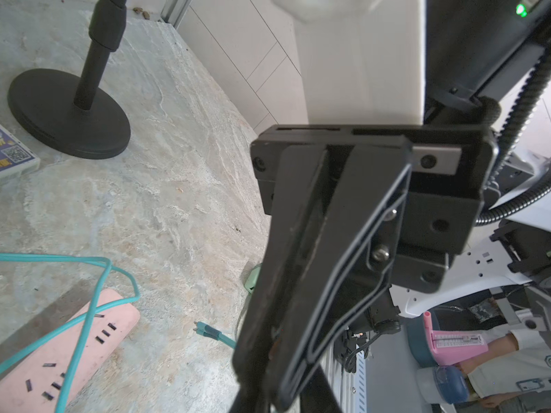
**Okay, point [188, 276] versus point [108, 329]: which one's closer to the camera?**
point [108, 329]

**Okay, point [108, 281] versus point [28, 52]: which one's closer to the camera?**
point [108, 281]

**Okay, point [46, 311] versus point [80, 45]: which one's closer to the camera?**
point [46, 311]

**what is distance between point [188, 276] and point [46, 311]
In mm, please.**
135

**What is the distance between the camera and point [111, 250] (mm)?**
262

